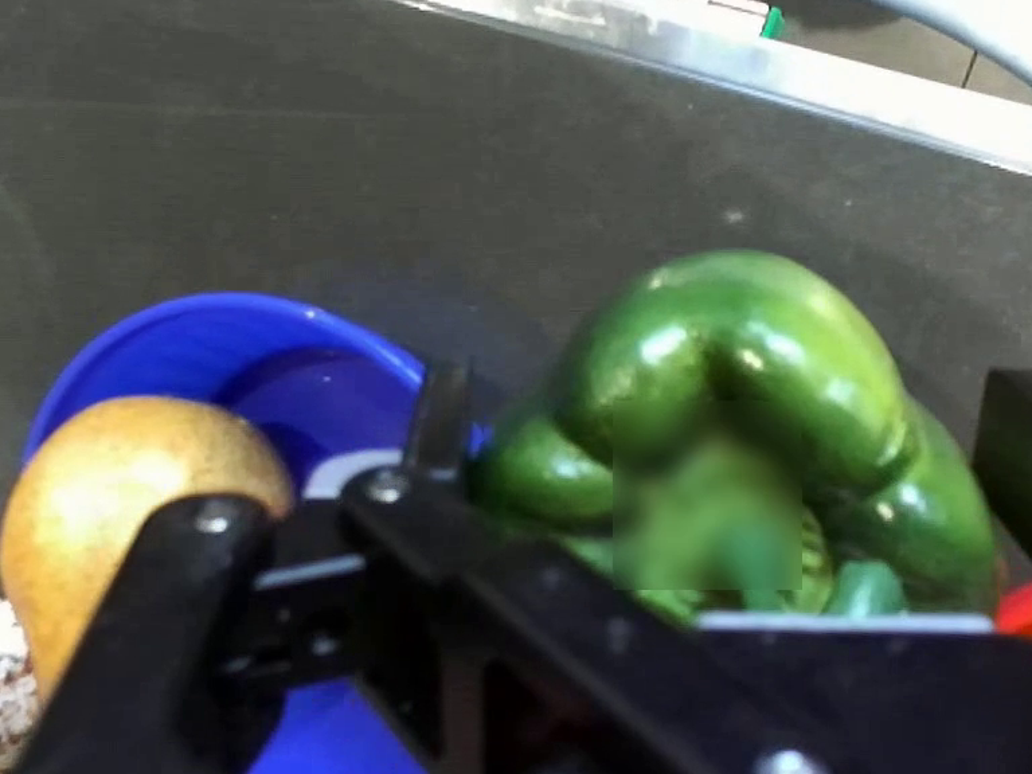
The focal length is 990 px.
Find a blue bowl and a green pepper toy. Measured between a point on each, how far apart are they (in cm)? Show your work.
Blue bowl: at (253, 352), depth ~ 26.9 cm
Green pepper toy: at (724, 450), depth ~ 13.7 cm
Offset in the image plane ~ 10.6 cm
Depth offset = 26.9 - 13.7 = 13.2 cm
Total distance = sqrt(offset in the image plane**2 + depth offset**2) = sqrt(10.6**2 + 13.2**2) = 16.9 cm
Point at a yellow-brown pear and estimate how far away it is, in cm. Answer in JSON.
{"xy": [145, 453], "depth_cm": 22.8}
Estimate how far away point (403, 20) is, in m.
0.25
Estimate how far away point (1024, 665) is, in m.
0.09
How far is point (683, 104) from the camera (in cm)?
23.6
